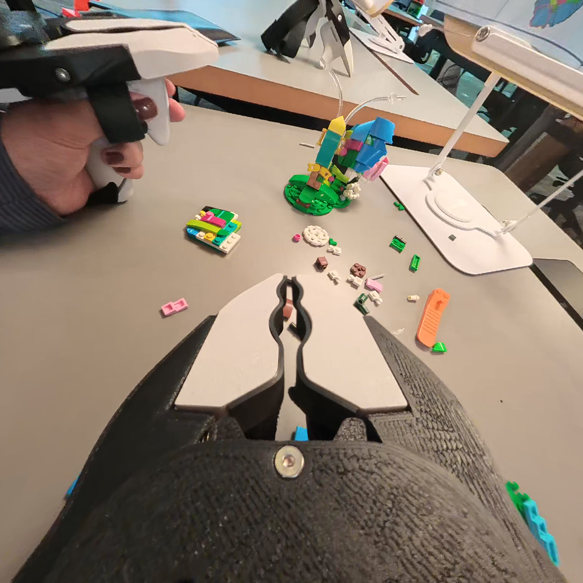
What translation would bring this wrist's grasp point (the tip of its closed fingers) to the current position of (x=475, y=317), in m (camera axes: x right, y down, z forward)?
(0.196, 0.036, 0.116)

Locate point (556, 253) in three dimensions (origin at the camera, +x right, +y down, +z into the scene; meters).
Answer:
(0.420, -0.060, 0.387)

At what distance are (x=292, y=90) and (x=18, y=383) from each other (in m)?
0.45

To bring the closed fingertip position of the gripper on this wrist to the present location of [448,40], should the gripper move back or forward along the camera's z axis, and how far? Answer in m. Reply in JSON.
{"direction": "forward", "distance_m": 0.148}

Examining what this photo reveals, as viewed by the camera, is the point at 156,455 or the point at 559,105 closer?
the point at 156,455

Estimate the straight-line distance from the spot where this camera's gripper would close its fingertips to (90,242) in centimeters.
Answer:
17.5

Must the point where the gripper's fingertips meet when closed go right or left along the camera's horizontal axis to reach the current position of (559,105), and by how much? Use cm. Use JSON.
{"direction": "right", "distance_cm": 27.0}

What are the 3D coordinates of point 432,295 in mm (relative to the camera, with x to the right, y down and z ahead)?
(146, 4, 253)

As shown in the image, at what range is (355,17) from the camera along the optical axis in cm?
102.3

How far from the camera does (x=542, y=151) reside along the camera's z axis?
1899 millimetres

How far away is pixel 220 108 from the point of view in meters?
0.40

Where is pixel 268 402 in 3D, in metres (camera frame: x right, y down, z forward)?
(-0.007, 0.032, 0.071)

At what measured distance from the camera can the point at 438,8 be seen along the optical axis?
0.956 ft

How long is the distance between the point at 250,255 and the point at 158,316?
0.313 ft

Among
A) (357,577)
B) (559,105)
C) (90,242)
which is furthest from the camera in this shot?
(559,105)

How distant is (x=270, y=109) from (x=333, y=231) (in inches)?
10.78

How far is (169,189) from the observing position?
25.4 cm

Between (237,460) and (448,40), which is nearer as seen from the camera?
(237,460)

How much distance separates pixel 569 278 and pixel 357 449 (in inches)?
19.47

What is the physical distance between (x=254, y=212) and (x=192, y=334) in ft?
0.68

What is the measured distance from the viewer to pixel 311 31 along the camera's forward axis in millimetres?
438

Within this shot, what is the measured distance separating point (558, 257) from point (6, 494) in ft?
2.06

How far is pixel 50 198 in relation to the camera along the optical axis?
17.9cm

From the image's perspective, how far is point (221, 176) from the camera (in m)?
0.29

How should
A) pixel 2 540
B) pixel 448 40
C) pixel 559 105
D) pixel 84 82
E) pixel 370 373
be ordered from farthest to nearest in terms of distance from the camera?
pixel 448 40 > pixel 559 105 > pixel 84 82 > pixel 2 540 > pixel 370 373

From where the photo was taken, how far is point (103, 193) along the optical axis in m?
0.21

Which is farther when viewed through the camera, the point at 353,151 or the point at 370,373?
the point at 353,151
